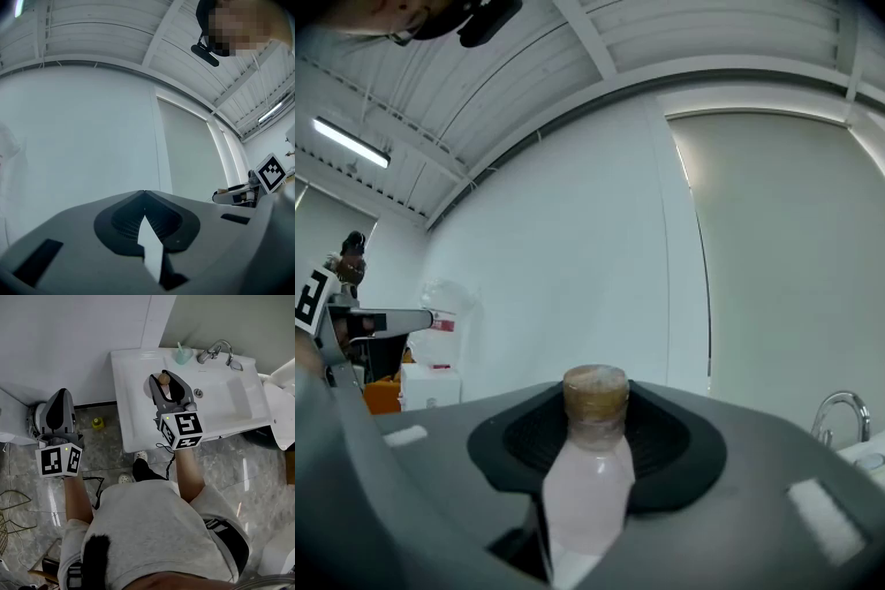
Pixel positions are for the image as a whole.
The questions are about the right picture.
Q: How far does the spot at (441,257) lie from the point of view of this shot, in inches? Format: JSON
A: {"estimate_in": 61.8}
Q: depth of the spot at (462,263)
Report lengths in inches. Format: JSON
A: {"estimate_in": 44.9}
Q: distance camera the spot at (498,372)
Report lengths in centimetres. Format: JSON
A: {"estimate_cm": 65.4}
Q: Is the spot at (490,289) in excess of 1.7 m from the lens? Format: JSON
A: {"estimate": false}
